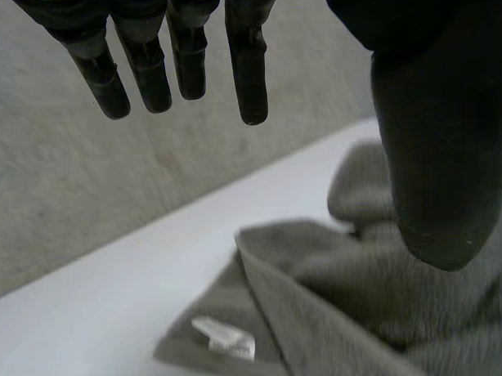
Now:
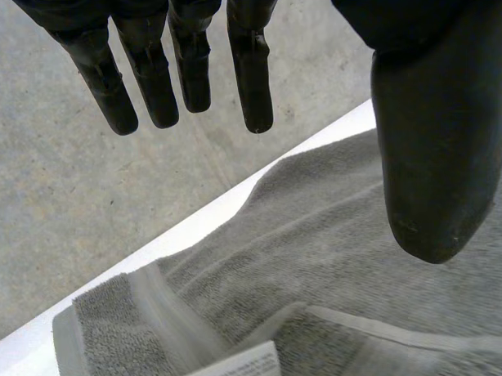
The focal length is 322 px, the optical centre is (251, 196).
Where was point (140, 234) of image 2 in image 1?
[67, 250]
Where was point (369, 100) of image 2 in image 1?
[318, 143]
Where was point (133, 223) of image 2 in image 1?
[62, 239]
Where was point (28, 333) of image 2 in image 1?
out of view
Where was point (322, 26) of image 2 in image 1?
[288, 66]
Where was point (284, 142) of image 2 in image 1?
[232, 172]
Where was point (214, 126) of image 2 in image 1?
[165, 149]
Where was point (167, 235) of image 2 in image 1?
[97, 255]
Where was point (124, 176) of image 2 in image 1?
[59, 189]
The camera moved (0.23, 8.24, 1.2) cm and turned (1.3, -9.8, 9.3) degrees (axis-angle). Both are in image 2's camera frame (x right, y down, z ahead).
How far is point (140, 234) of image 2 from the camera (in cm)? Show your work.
Match in image 1: (67, 250)
Lens distortion: small
Without the rotation = (67, 250) rotated by (-1.3, 9.8, -9.3) degrees = (144, 276)
Disparity in y = 276 - 234 = 42 px
Pixels from centre = 276 - 196 = 80 px
Depth = (focal length · move down - pixels from centre · move ahead) / disparity = (322 · 8.24 - 80 · 1.2) / 42 = (2653.28 - 96) / 42 = 2557.28 / 42 = 60.9 cm
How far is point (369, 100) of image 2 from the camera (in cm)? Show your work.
Match in image 1: (318, 143)
Lens distortion: small
Without the rotation = (318, 143) rotated by (-1.3, 9.8, -9.3) degrees = (368, 133)
Disparity in y = 133 - 100 = 33 px
Pixels from centre = 133 - 196 = -63 px
Depth = (focal length · move down - pixels from centre · move ahead) / disparity = (322 · 8.24 - (-63) · 1.2) / 33 = (2653.28 - (-75.6)) / 33 = 2728.88 / 33 = 82.7 cm
